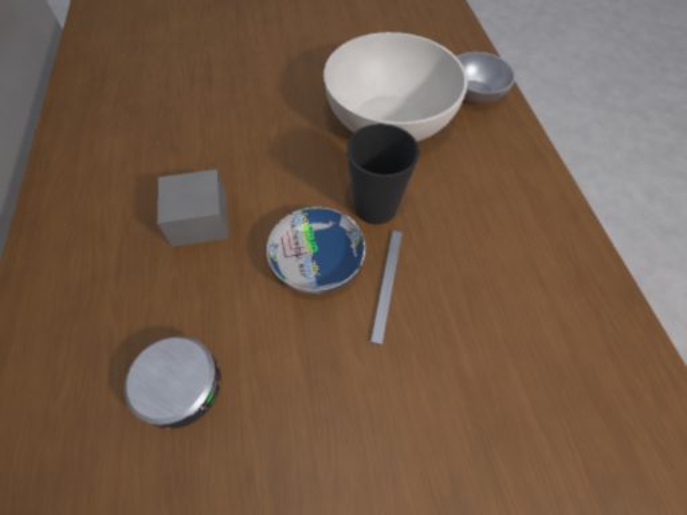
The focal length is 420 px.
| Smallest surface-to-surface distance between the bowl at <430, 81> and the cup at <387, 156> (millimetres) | 36 |
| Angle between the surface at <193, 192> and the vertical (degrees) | 90 |
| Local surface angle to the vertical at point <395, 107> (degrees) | 90 |
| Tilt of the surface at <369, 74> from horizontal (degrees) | 50 |
